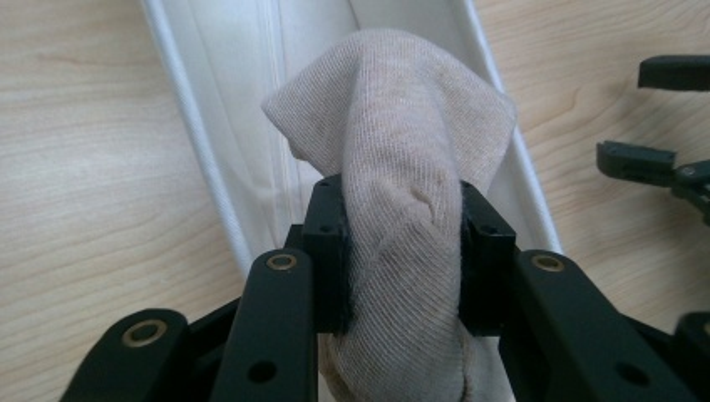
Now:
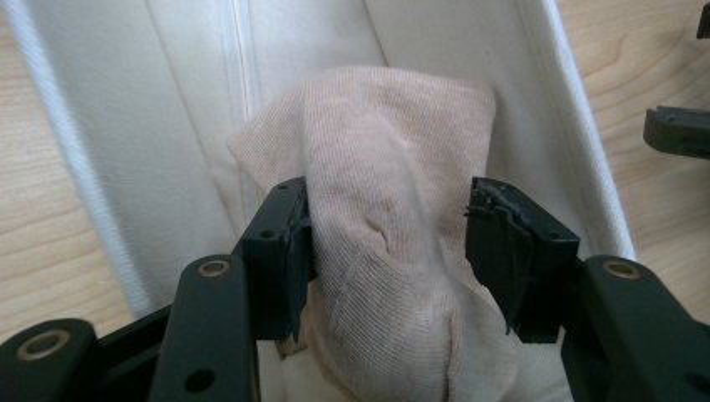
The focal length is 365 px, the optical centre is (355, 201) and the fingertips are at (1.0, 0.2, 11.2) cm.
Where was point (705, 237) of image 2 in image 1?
[655, 252]
